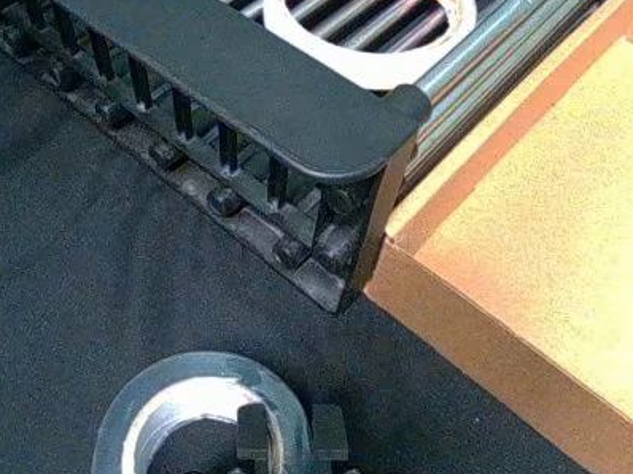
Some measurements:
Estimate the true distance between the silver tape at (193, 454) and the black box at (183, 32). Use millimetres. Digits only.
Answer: 121
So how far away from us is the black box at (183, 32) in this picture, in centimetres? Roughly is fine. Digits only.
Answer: 16
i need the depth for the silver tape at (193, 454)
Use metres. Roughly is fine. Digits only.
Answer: 0.19
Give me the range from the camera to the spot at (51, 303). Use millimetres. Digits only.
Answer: 209
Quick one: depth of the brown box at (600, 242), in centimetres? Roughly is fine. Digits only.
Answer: 24
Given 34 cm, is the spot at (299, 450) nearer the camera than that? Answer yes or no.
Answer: Yes.
